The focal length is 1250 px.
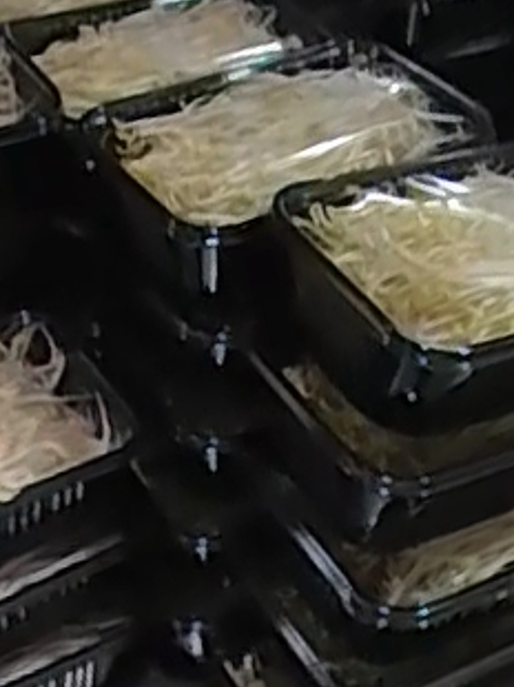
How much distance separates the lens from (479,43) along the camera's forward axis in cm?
117.8

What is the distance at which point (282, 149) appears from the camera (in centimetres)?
58.2

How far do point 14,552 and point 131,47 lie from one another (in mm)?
275

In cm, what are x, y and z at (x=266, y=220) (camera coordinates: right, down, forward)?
(0.4, -5.2, 53.1)

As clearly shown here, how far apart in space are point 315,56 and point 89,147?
5.38 inches

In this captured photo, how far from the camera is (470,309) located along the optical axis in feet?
1.606

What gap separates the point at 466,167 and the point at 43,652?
33.4cm

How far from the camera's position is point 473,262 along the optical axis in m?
0.502

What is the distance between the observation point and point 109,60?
2.207 feet

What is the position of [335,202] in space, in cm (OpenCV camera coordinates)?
(3.4, -6.1, 53.6)

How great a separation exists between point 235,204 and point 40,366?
0.158 metres

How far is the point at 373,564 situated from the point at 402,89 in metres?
0.240

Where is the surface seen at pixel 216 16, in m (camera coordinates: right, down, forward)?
(-0.024, -0.190, 0.723)

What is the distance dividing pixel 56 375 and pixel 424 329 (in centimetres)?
23.4

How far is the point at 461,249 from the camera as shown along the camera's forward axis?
1.662ft

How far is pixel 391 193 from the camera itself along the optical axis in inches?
21.55

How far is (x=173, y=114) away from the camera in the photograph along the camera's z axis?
2.008 feet

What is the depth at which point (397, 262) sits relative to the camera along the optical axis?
50.9 cm
